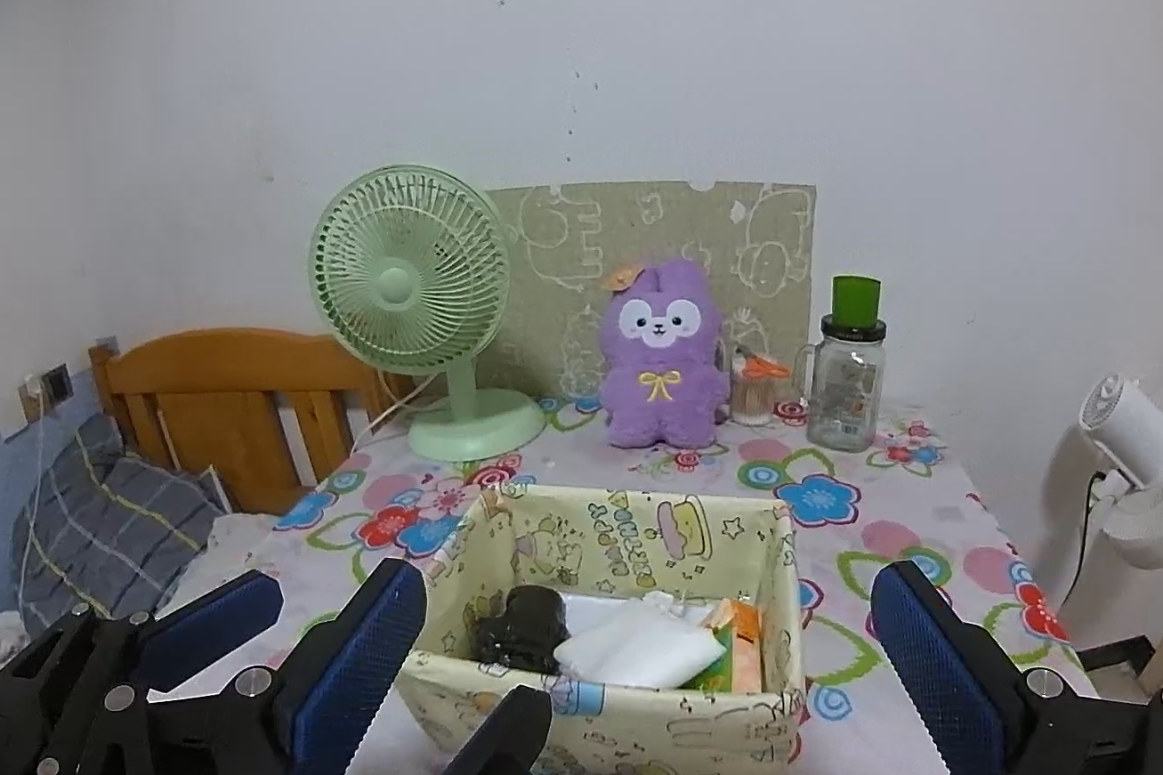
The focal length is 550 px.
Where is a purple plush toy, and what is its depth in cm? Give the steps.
Location: (663, 388)
Edge pixels: (605, 355), (715, 353)
Span in pixels = √((715 - 605)² + (355 - 353)²) = 110 px
True span ≈ 12.1 cm
Depth = focal length · true span / span in pixels = 550 · 12.1 / 110 = 60.5 cm
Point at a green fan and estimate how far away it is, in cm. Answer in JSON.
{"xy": [407, 247], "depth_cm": 45.6}
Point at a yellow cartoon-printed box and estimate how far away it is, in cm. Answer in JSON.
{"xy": [618, 544], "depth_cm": 34.6}
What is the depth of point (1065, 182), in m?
0.54
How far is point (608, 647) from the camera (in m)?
0.28
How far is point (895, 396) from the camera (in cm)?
69.3
